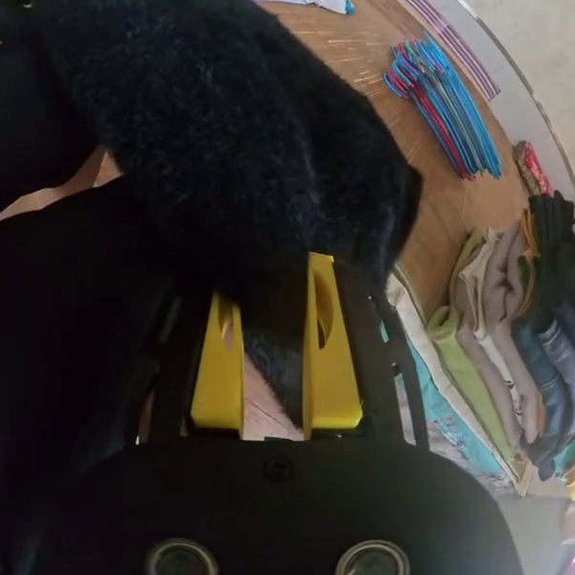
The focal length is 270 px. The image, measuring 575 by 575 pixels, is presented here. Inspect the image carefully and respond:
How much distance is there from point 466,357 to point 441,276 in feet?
0.446

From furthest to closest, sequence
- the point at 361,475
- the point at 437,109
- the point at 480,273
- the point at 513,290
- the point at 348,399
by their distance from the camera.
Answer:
1. the point at 437,109
2. the point at 480,273
3. the point at 513,290
4. the point at 348,399
5. the point at 361,475

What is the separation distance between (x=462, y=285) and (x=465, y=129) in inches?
13.88

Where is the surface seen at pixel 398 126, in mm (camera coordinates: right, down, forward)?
(217, -304, 429)

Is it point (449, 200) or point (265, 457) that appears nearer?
point (265, 457)

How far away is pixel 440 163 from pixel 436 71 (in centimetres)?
21.0

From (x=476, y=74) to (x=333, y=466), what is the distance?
2.178 metres

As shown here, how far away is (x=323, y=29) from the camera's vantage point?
392mm

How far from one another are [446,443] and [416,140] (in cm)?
67.4

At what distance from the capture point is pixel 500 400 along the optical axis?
0.358m

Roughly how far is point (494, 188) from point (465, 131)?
1.438ft

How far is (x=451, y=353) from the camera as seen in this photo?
35.3 cm

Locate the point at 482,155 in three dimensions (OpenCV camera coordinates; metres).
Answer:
(0.417, -0.266, 0.433)

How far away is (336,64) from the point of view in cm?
37.5

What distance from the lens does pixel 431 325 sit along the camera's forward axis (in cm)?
35.4

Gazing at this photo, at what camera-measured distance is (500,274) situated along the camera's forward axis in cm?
34.7

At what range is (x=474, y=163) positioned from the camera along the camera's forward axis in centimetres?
46.1

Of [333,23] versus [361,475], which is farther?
[333,23]

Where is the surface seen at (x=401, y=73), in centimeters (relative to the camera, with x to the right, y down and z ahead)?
(24.5, -43.7, 41.5)

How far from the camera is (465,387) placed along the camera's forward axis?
39.3 cm

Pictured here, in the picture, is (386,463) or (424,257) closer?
(386,463)

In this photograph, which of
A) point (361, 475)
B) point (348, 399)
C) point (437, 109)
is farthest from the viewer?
point (437, 109)

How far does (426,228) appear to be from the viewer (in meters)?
0.398
